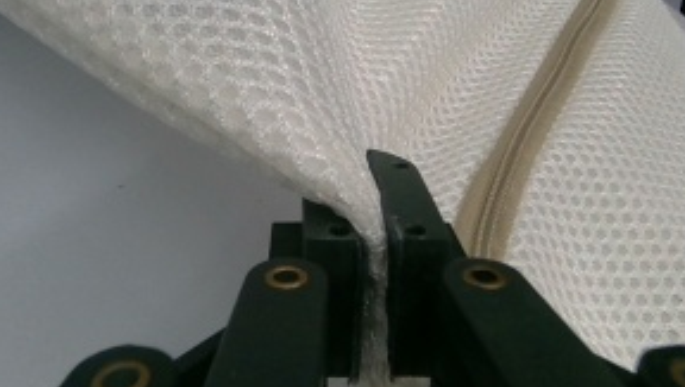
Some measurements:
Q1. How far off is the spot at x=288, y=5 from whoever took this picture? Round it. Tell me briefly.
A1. Looks like 9 centimetres.

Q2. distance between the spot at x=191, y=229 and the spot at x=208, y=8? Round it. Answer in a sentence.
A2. My estimate is 6 centimetres.

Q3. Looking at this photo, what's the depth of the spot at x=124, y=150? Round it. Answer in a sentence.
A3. It's about 13 centimetres away.

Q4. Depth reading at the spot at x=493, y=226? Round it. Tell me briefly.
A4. Estimated at 11 centimetres.

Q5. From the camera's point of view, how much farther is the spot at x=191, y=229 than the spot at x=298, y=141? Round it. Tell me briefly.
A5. 5 centimetres farther.

